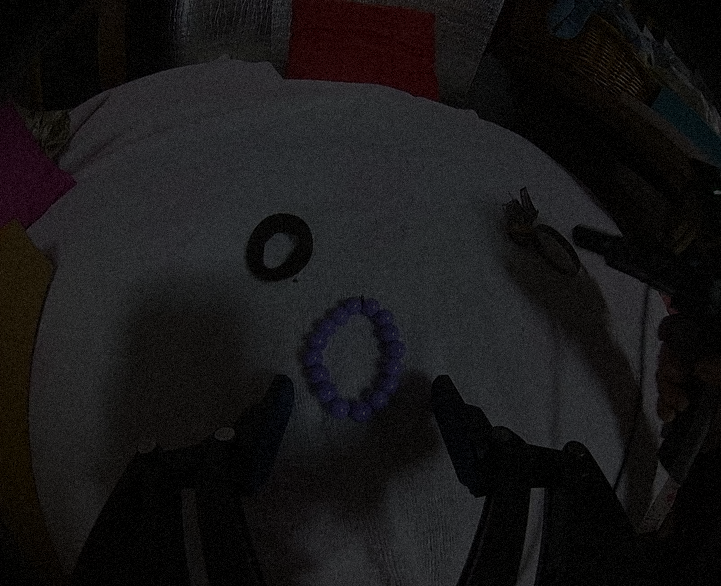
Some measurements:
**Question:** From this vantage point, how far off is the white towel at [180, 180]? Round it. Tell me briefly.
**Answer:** 0.19 m or so.

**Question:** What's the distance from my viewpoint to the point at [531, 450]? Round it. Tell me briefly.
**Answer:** Roughly 0.07 m.

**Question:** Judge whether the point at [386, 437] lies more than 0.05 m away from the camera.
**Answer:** Yes

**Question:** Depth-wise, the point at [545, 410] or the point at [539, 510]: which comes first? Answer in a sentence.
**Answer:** I'd say the point at [539, 510].

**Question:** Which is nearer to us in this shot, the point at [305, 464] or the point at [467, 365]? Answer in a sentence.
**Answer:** The nearer one is the point at [305, 464].

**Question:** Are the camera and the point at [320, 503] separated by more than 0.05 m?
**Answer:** Yes

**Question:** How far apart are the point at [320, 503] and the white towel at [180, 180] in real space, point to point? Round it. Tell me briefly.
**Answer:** Around 0.26 m, point to point.

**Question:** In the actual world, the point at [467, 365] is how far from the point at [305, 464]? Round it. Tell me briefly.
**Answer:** 0.10 m

